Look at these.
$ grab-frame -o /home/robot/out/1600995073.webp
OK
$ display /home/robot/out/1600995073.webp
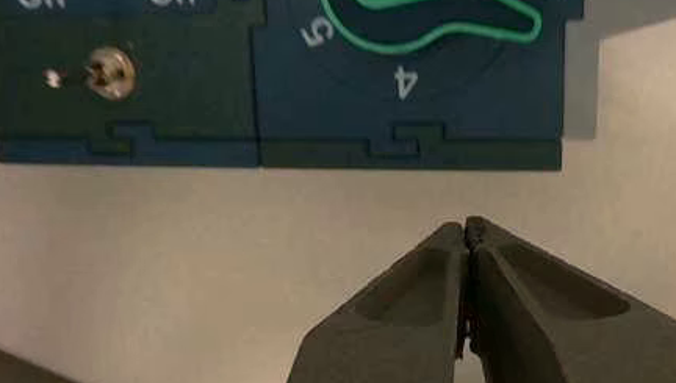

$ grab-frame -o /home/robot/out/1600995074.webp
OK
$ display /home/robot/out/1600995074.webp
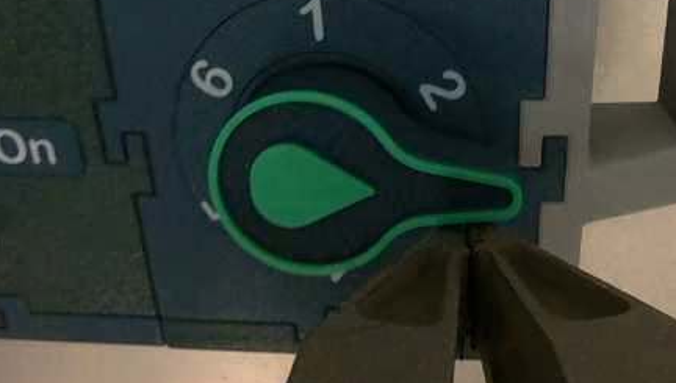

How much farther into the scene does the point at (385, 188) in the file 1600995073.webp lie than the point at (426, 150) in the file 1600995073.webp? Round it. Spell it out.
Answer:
Four inches.
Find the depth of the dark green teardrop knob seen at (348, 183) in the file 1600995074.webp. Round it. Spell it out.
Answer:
Five inches.
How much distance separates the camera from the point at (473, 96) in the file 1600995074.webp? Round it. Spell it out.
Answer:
Six inches.
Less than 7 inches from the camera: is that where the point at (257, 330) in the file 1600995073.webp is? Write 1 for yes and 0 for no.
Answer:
0
